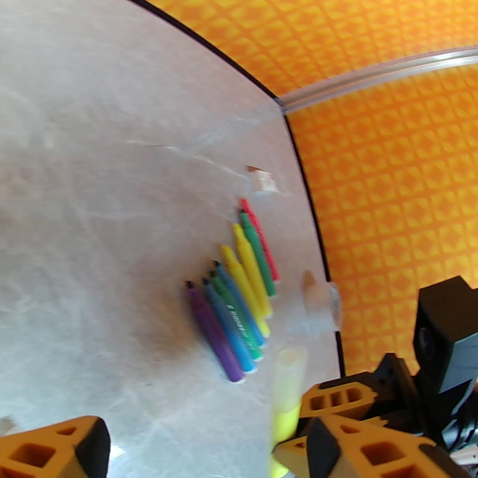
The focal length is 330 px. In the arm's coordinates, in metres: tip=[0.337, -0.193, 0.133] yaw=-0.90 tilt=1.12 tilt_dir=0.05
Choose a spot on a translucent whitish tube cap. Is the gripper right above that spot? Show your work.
Translucent whitish tube cap: at (291, 361)
Going straight down, the gripper lands at: (21, 389)
Gap right in the picture ~ 0.057 m
Gap up in the picture ~ 0.019 m
Picture right, in the arm's axes = (cos(yaw), sin(yaw)) = (cos(-0.90), sin(-0.90)) = (0.622, -0.783)
Picture up, in the arm's axes = (-sin(yaw), cos(yaw)) = (0.783, 0.622)
Move = gap right * picture right + gap up * picture up = 0.057 * (0.622, -0.783) + 0.019 * (0.783, 0.622) = (0.050, -0.033) m
Goal = tip + move = (0.337, -0.193) + (0.050, -0.033) = (0.387, -0.226) m
Distance to move = sqrt(0.050**2 + (-0.033)**2) = 0.060 m
Lined up (within 0.02 m)? 0.060 >= 0.02, so no
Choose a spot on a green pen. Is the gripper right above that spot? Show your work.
Green pen: at (252, 235)
Going straight down, the gripper lands at: (21, 389)
Gap right in the picture ~ 0.253 m
Gap up in the picture ~ 0.182 m
Picture right, in the arm's axes = (cos(yaw), sin(yaw)) = (cos(-0.90), sin(-0.90)) = (0.622, -0.783)
Picture up, in the arm's axes = (-sin(yaw), cos(yaw)) = (0.783, 0.622)
Move = gap right * picture right + gap up * picture up = 0.253 * (0.622, -0.783) + 0.182 * (0.783, 0.622) = (0.300, -0.085) m
Goal = tip + move = (0.337, -0.193) + (0.300, -0.085) = (0.637, -0.278) m
Distance to move = sqrt(0.300**2 + (-0.085)**2) = 0.312 m
Lined up (within 0.02 m)? 0.312 >= 0.02, so no
